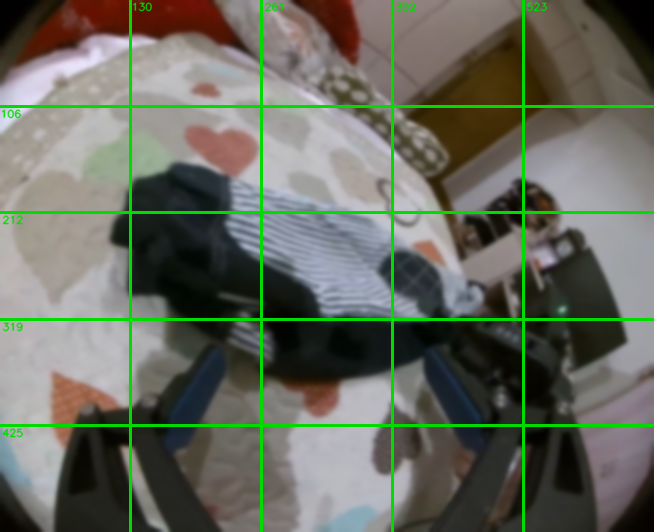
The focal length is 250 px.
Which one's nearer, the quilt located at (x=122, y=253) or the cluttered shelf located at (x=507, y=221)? quilt
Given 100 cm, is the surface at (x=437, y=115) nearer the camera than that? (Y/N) N
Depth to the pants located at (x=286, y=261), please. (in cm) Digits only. 19.0
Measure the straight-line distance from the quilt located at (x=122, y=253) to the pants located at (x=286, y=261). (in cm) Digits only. 12.6
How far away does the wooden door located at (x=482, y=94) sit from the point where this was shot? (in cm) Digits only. 175.8
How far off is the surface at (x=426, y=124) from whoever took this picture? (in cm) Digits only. 221.5
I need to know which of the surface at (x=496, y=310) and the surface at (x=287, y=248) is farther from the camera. surface at (x=496, y=310)
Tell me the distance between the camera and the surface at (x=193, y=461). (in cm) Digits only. 10.6
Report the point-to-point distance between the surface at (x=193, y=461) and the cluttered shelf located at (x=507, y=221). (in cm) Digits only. 233.1
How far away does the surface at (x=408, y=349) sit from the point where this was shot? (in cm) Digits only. 25.6
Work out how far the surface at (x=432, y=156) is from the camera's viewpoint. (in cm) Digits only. 60.0
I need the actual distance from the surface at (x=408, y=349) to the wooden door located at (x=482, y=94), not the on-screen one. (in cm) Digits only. 297.1
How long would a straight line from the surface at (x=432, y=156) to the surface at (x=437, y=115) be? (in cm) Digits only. 222.2
